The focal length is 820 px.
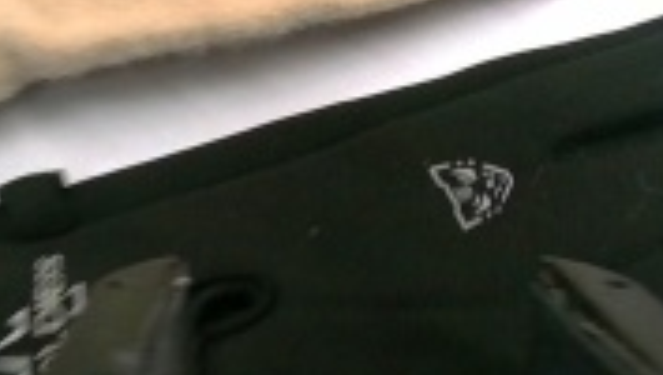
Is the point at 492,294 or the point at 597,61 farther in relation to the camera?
the point at 597,61

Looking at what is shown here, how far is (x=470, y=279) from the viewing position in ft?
0.413

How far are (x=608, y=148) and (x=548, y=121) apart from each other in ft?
0.039

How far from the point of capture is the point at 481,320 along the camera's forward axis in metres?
0.119

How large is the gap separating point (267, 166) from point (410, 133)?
0.027 metres

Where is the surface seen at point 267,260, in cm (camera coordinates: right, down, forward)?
(-1.0, 1.2, 12.9)

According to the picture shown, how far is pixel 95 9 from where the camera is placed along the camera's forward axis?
162 millimetres

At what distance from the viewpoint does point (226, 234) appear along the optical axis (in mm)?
134

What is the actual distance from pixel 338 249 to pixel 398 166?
23 mm

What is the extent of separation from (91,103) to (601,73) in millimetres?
105

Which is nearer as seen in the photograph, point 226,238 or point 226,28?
point 226,238

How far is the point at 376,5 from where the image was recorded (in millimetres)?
178

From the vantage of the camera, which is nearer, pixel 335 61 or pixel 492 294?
pixel 492 294

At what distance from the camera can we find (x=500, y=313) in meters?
0.121

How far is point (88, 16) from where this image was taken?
161 millimetres

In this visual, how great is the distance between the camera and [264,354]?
4.39 inches

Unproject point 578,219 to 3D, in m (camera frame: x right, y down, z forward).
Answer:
(0.041, 0.006, 0.137)
